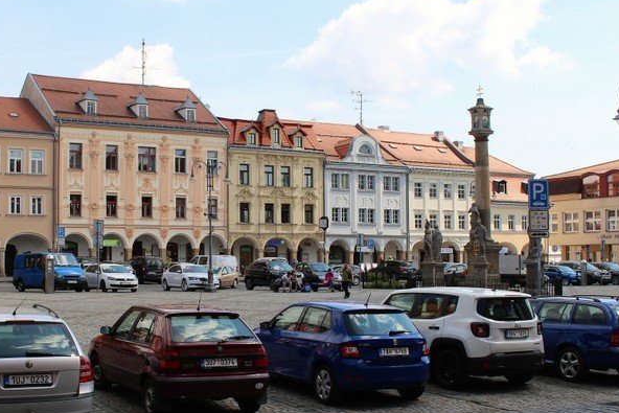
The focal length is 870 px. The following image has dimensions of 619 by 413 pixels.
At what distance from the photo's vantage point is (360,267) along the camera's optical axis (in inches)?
2030

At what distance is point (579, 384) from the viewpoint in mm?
15264

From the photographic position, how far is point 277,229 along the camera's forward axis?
227ft

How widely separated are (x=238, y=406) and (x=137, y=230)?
51315mm

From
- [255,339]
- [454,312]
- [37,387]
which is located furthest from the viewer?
[454,312]

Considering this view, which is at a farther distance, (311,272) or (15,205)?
(15,205)

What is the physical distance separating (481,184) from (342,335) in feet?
109

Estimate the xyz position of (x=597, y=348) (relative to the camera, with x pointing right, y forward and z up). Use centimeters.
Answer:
(490, 1514, -243)

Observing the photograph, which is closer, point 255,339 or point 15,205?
point 255,339

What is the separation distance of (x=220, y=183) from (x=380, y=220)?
15861 mm

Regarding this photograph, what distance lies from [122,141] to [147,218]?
574 cm

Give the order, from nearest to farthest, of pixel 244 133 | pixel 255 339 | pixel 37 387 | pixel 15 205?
pixel 37 387 → pixel 255 339 → pixel 15 205 → pixel 244 133

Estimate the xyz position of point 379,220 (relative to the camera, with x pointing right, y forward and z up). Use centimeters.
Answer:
(589, 7492, -118)

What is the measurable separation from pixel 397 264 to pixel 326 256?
17.1m

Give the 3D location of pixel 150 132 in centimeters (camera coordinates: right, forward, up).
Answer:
(-1155, 6291, 537)

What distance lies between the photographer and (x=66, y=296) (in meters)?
36.7

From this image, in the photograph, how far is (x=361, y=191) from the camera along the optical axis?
7437 cm

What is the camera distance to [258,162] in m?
68.7

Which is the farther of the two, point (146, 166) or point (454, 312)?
point (146, 166)

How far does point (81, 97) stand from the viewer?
203 feet

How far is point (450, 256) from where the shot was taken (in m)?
76.4

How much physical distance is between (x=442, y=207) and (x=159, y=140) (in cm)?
2798

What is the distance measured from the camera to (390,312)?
1276 cm
